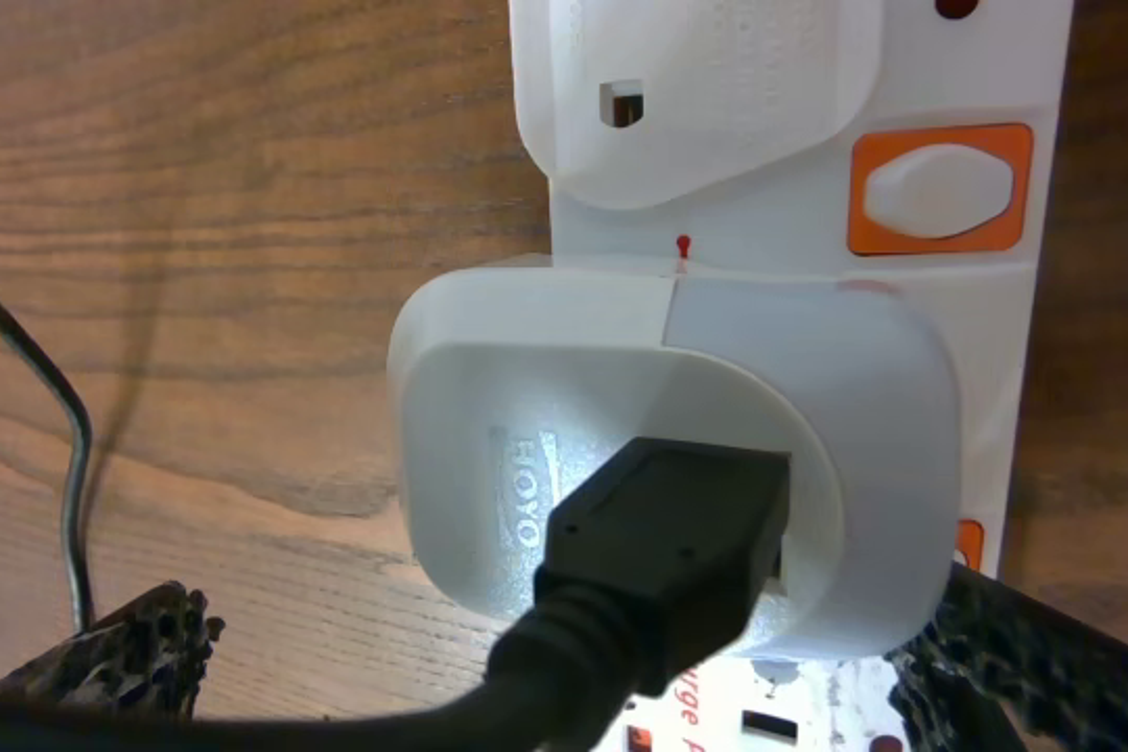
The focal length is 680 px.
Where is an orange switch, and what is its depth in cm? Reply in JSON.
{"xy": [938, 186], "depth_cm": 8.5}
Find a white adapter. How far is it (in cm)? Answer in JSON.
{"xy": [479, 397], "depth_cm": 8.2}
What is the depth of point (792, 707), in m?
0.110
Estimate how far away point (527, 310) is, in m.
0.079
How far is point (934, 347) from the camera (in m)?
0.068
